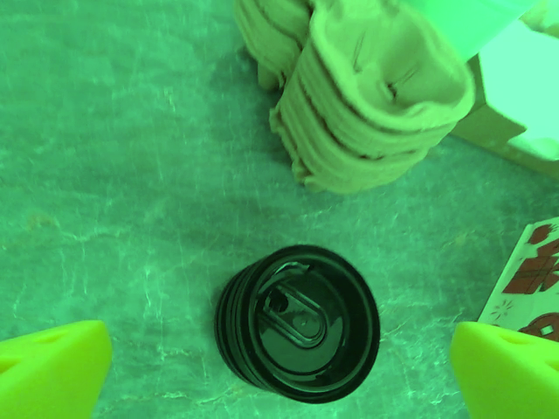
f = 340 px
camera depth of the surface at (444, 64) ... 9 in
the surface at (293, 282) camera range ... 9 in
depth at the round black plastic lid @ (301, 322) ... 9 in
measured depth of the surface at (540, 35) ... 19 in
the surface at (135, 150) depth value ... 11 in
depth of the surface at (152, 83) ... 12 in
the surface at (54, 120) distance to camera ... 10 in
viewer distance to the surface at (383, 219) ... 13 in
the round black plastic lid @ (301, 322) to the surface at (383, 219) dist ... 6 in
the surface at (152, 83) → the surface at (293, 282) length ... 8 in
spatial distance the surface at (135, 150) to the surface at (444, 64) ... 9 in
